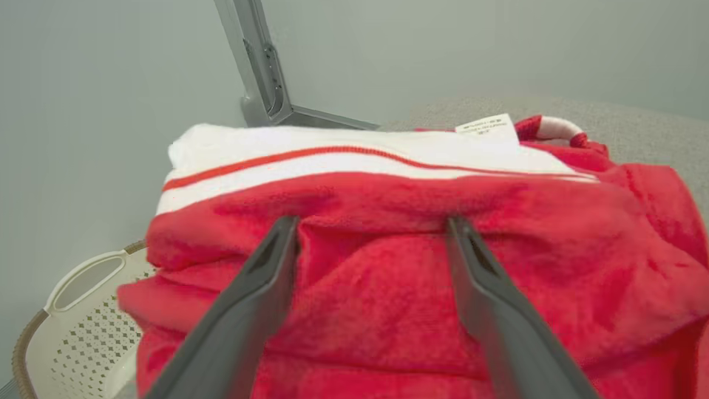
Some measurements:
1. Is the distance from the camera to the point at [38, 119] greater than the distance to the point at [198, 21]? (yes/no)
no
2. Need to know the nearer one: the point at [482, 258] or the point at [133, 264].
the point at [482, 258]
3. Using depth, how far is the point at [133, 264] from the white perforated basket at [81, 324]?
10.4 centimetres
4. Compute the depth of the point at [645, 29] in camera coordinates.
46.6 centimetres
